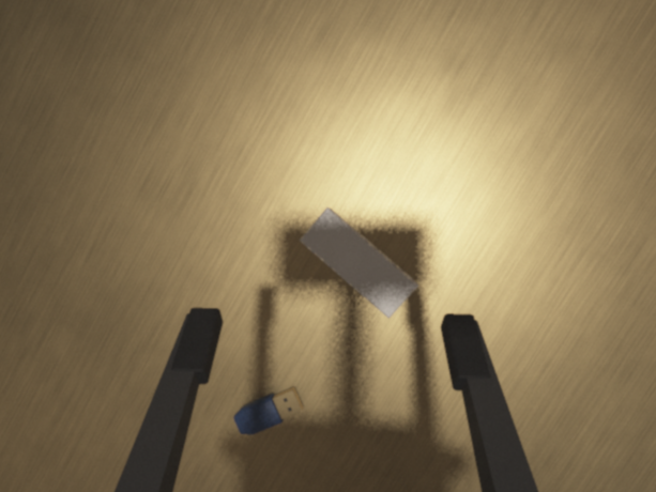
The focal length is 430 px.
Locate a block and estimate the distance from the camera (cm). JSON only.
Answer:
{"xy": [359, 262], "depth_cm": 20.6}

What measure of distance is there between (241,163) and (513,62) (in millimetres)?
146

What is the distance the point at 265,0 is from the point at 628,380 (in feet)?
0.869

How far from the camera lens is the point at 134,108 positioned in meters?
0.235

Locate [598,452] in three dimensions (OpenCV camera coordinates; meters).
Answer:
(0.134, 0.103, 0.213)

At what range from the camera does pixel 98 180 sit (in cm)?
23.9

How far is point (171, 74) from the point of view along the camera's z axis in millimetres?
232

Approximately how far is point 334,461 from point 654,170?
216mm

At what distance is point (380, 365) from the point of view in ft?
0.736

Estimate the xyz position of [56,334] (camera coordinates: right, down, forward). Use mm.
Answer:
(-155, 50, 246)

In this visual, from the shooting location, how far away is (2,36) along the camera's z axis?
24.3cm

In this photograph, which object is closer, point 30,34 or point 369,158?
point 369,158

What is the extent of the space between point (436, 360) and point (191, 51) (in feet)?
0.683

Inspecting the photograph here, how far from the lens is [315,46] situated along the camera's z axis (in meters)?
0.222

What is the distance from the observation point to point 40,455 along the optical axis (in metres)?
0.250

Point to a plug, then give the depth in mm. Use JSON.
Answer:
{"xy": [267, 412], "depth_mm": 224}

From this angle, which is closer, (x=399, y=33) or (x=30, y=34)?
(x=399, y=33)

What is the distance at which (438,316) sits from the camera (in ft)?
0.721
